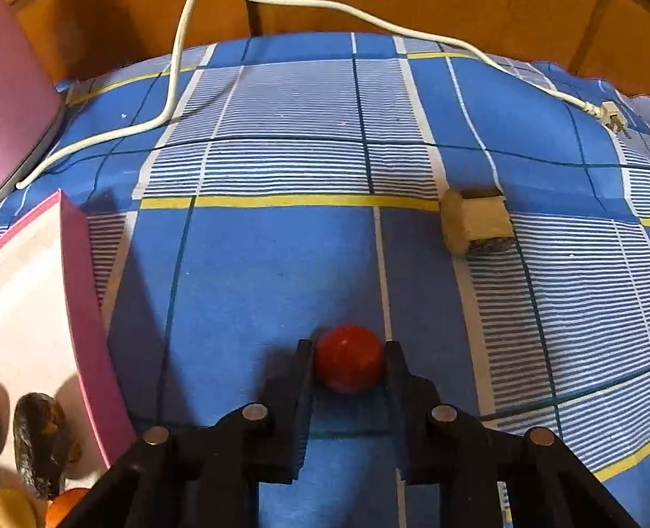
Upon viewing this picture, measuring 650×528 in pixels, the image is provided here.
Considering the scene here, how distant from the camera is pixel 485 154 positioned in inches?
7.28

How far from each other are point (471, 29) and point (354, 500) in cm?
40.8

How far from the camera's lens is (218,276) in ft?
0.472

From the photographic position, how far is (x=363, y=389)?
0.110 meters

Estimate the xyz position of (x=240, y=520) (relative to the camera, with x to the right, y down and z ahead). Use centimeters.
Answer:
(-1.6, 4.4, 4.2)

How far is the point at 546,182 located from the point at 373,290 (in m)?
0.145

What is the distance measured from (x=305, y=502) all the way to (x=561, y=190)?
22.9 cm

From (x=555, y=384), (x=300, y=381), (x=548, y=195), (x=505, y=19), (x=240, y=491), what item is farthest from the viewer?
(x=505, y=19)

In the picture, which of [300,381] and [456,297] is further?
[456,297]

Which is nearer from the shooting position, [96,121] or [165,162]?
[165,162]

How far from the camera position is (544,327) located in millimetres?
131

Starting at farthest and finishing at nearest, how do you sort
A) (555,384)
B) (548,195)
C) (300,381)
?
(548,195) > (555,384) > (300,381)

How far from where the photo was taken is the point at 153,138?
189 mm

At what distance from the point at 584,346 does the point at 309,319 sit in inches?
5.55

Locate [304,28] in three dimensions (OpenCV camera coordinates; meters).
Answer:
(-0.025, -0.242, 0.272)

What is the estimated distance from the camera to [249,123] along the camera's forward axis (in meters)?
0.192

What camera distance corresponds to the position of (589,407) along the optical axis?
108 millimetres

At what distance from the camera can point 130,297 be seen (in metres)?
0.137

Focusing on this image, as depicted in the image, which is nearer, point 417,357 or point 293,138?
point 417,357

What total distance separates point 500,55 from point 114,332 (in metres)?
0.418

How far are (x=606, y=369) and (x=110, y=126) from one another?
1.218 feet

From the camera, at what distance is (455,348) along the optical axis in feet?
0.423

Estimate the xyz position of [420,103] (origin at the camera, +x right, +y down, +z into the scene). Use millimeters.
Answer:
(67, -116, 207)
